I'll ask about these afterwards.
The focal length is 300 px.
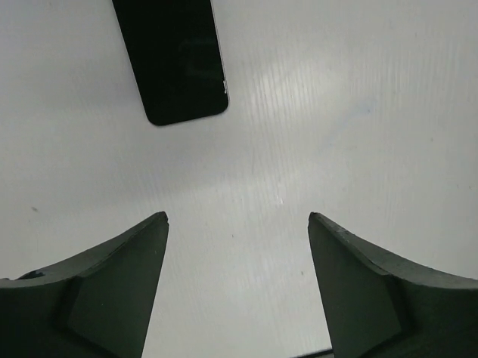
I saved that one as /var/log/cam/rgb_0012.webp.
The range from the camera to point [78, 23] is 8.5 inches.
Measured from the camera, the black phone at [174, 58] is 9.0 inches away.
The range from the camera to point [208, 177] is 10.7 inches.
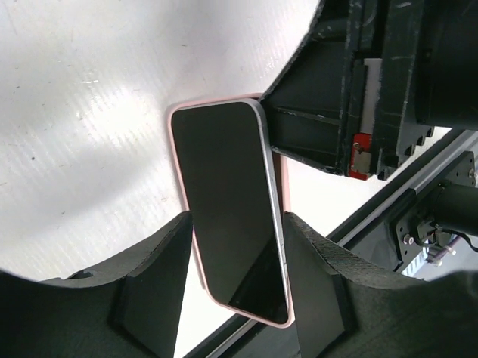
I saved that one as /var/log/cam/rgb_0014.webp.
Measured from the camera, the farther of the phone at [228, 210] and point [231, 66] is point [231, 66].
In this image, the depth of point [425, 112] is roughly 4.3 inches.
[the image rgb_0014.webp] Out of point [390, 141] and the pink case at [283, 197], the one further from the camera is the pink case at [283, 197].
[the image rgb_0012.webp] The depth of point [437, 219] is 12.6 inches.
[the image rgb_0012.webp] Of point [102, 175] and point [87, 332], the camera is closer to point [87, 332].
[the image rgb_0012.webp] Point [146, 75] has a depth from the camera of 9.1 inches.
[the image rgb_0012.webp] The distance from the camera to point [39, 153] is 9.7 inches.
